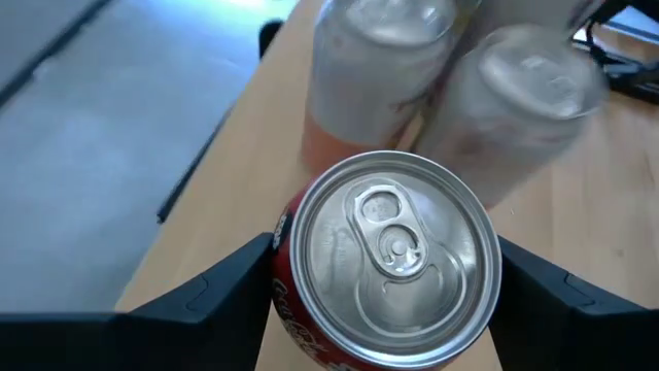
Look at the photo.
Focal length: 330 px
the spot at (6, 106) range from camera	121.7 cm
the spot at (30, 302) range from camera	93.1 cm
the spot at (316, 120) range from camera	19.2 cm
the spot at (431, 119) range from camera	17.5 cm
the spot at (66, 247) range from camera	101.6 cm
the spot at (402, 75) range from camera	14.8 cm
